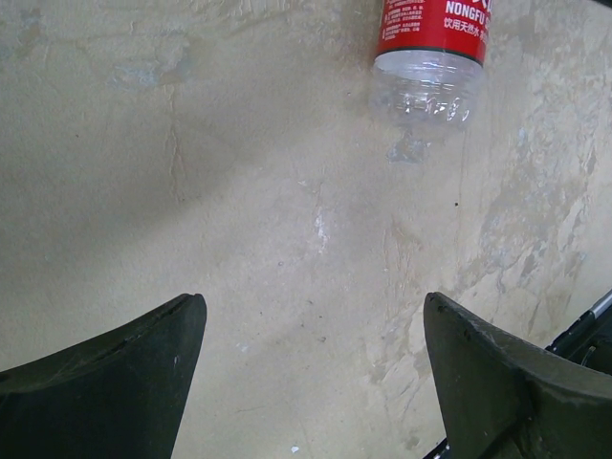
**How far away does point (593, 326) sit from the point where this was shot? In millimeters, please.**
around 396 mm

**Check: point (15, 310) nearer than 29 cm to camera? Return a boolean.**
true

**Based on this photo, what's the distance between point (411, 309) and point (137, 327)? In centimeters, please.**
around 24.1 cm

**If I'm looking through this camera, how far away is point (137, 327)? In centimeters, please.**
around 10.8 cm

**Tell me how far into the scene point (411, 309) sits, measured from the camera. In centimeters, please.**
around 31.1 cm

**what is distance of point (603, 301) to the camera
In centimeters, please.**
around 40.3 cm

